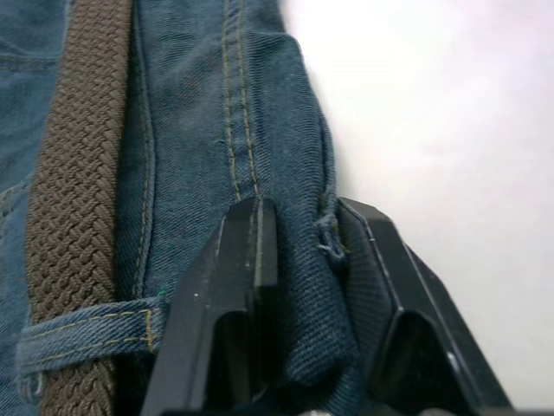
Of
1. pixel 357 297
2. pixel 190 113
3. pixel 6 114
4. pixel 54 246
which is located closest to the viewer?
pixel 357 297

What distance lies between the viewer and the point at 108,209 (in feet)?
0.320

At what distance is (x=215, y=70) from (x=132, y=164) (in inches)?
1.72

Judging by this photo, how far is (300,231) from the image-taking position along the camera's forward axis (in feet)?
0.262

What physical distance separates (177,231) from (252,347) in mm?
54

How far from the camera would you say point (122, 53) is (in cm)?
12.9

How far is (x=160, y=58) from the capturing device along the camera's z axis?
0.427 ft

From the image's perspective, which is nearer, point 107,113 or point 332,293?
point 332,293

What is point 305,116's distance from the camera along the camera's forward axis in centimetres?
9.9

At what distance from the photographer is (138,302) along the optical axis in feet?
0.259

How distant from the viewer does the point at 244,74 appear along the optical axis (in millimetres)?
114

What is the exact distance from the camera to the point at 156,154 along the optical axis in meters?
0.116

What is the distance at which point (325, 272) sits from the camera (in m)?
0.074

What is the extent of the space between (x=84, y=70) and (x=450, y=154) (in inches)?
5.22

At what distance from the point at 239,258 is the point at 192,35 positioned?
102mm

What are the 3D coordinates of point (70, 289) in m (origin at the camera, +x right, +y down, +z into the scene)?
(-0.051, 0.020, 0.084)

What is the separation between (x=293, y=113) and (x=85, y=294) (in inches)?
2.91

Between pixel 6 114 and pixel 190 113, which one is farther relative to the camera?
pixel 6 114

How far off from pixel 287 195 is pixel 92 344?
57 mm

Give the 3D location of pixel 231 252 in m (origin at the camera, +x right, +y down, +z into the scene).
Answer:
(-0.009, 0.009, 0.066)

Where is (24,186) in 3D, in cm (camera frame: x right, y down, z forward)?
(-10.0, -0.8, 13.3)

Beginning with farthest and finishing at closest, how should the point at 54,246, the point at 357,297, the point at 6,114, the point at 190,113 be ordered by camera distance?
the point at 6,114, the point at 190,113, the point at 54,246, the point at 357,297
